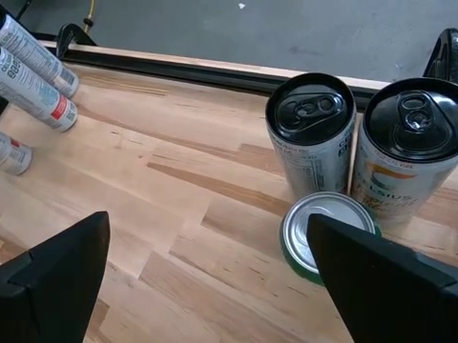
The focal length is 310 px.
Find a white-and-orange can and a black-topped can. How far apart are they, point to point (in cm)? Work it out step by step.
White-and-orange can: at (411, 143), depth ≈ 16.5 cm
Black-topped can: at (311, 124), depth ≈ 19.3 cm
Offset in the image plane ≈ 4.6 cm
Depth offset = 19.3 − 16.5 = 2.8 cm
Distance = √(offset in the image plane² + depth offset²) = √(4.6² + 2.8²) = 5.4 cm
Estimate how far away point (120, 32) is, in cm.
206.0
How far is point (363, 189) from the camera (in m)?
0.225
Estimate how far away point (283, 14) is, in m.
1.563
